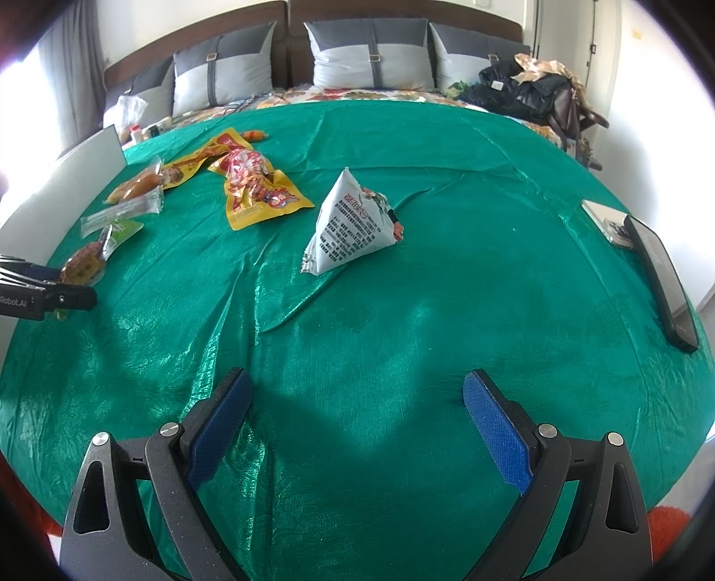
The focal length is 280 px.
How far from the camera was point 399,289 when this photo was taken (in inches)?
5.78

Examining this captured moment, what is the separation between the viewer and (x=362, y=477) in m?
0.089

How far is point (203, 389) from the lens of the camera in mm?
111

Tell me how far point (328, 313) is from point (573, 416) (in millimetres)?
138

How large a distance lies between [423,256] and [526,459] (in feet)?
0.420

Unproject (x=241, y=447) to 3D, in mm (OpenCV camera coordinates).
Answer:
(-46, 62, 95)

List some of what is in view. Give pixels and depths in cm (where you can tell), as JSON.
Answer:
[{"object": "white triangular snack bag", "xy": [349, 228], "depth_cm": 14.1}, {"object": "dark phone-like slab", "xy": [661, 281]}]

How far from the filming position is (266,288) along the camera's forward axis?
0.491 ft

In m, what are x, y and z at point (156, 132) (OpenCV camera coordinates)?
(-0.823, -0.684, 0.771)

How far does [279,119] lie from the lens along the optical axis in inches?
15.38

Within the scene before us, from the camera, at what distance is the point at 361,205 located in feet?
0.455

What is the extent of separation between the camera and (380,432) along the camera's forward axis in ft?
0.331

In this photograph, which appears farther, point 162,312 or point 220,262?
point 220,262

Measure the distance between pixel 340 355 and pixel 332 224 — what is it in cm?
6.6

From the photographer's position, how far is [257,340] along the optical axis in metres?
0.128

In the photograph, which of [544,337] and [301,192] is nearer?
[544,337]

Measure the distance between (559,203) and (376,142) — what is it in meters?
0.216

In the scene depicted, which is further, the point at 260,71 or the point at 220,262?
the point at 260,71
